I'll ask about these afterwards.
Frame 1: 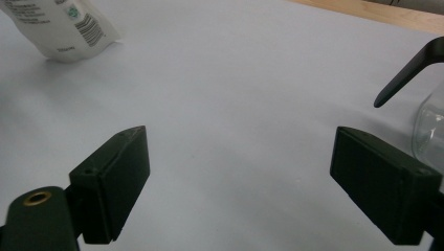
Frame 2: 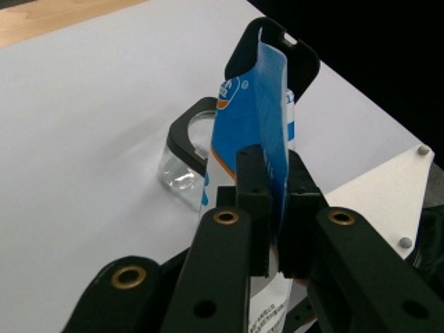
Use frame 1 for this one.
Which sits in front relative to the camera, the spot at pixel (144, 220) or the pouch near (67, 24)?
the spot at pixel (144, 220)
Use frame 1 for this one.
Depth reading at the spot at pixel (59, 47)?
around 25.5 centimetres
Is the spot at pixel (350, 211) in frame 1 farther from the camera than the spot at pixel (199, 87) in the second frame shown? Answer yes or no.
no
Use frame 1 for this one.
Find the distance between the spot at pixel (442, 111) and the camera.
around 18.7 centimetres
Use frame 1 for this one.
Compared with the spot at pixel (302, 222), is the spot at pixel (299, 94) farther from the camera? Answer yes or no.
yes
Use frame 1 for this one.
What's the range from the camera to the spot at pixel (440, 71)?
around 21.2 centimetres
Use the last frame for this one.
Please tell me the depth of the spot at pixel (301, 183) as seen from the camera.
around 8.4 centimetres
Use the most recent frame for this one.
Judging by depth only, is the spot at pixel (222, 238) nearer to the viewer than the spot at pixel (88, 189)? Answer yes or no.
yes
